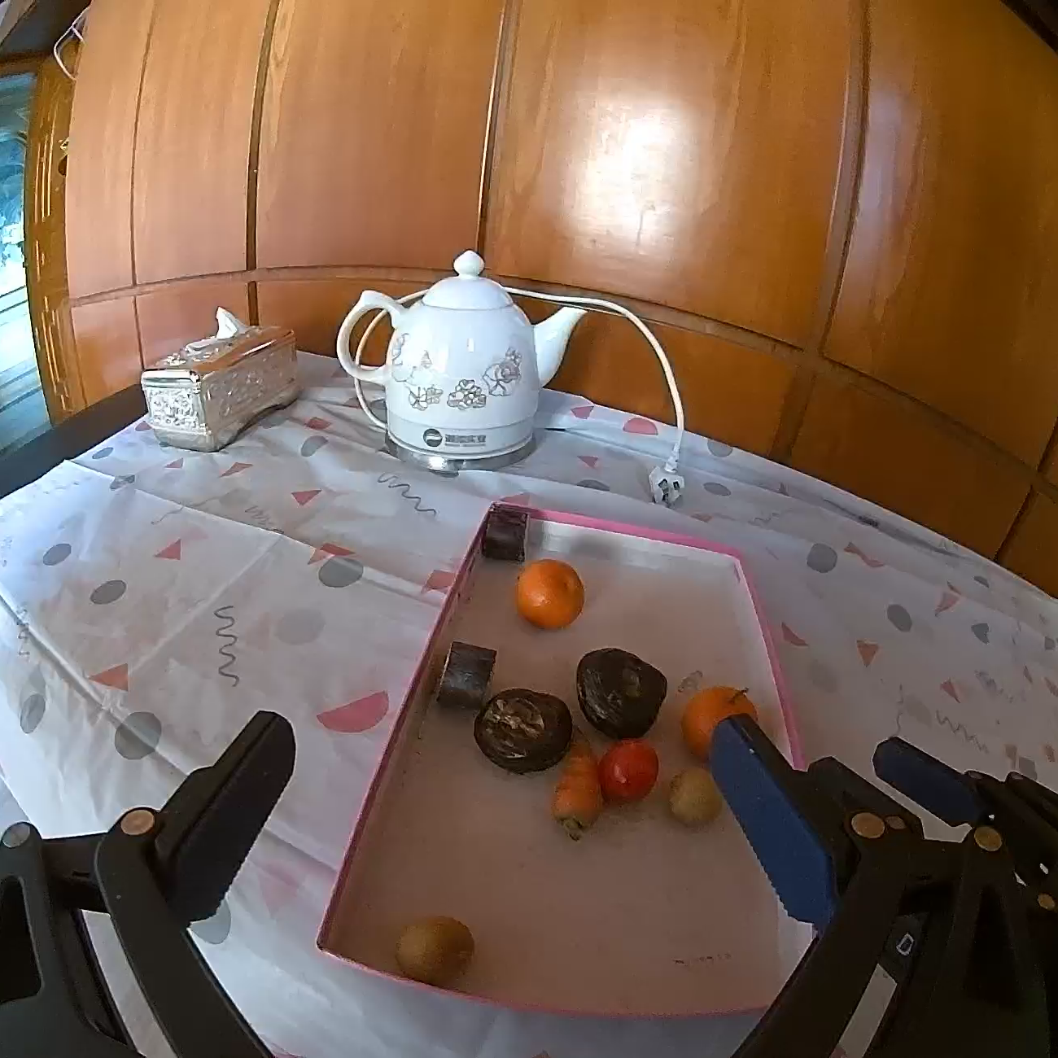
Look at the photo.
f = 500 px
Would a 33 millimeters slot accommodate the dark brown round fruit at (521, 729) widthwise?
No.
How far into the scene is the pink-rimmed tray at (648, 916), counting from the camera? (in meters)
0.16 meters.
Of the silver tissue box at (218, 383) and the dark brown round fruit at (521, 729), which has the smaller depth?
The dark brown round fruit.
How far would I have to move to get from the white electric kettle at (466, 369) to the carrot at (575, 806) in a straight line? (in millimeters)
343 millimeters.
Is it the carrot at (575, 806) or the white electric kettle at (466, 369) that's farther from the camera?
The white electric kettle.
